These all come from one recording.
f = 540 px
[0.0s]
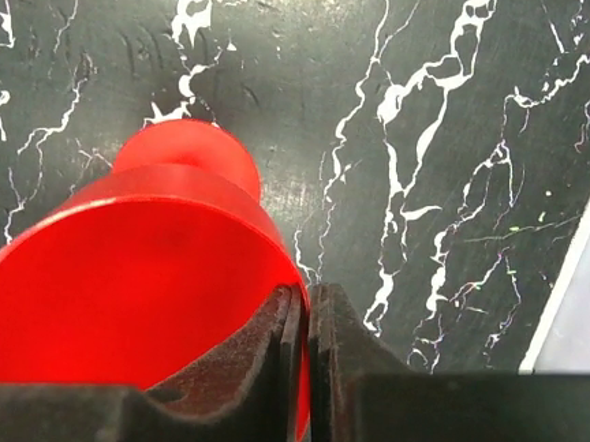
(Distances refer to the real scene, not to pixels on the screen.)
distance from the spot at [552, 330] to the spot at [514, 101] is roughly 162 mm
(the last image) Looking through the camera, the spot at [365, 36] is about 266 mm away.
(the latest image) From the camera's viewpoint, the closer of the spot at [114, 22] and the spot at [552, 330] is the spot at [114, 22].
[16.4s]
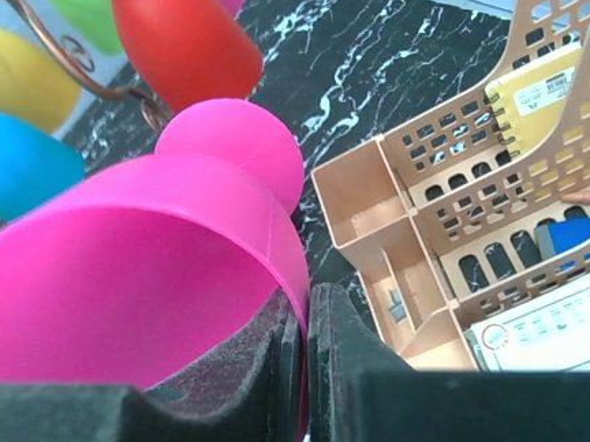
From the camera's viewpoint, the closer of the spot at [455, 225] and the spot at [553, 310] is the spot at [553, 310].
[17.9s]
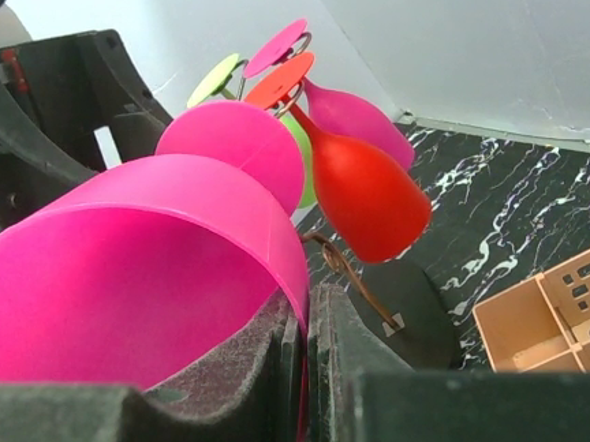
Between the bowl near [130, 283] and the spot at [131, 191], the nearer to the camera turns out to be the spot at [131, 191].
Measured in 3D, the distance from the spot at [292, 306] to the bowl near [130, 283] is 71 mm.
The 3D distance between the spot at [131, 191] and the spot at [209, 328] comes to 70 mm.
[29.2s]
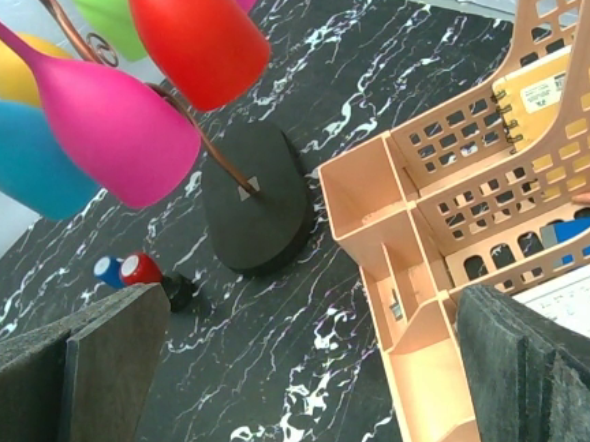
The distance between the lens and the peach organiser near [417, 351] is 399 mm.
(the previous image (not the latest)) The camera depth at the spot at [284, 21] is 904 mm.
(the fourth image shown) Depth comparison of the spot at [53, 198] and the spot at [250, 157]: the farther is the spot at [250, 157].
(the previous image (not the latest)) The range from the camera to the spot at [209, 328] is 175 mm.
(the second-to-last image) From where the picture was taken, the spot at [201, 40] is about 858 mm away.
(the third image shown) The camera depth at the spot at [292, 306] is 119 mm.
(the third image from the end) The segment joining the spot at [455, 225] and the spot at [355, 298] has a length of 115 mm.
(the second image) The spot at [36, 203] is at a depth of 440 mm.
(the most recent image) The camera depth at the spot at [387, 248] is 426 mm.
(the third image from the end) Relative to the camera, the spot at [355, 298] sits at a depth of 487 mm.
